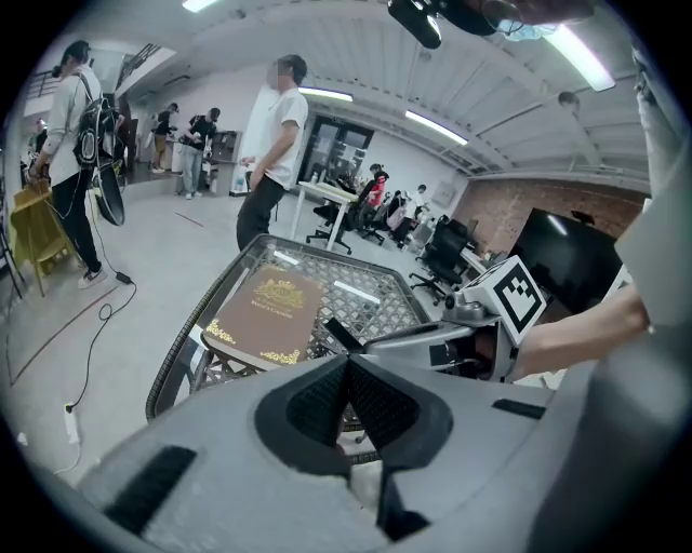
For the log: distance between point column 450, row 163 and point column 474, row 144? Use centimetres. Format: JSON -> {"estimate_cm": 147}
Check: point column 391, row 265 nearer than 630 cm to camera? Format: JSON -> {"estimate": true}
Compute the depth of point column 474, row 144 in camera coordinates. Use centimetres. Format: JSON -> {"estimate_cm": 214}
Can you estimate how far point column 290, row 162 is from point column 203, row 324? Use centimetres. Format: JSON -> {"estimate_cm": 98}
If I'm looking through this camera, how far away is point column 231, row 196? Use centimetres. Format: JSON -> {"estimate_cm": 274}
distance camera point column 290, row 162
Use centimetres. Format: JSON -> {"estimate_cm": 83}
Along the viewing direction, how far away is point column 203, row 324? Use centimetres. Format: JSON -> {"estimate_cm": 23}
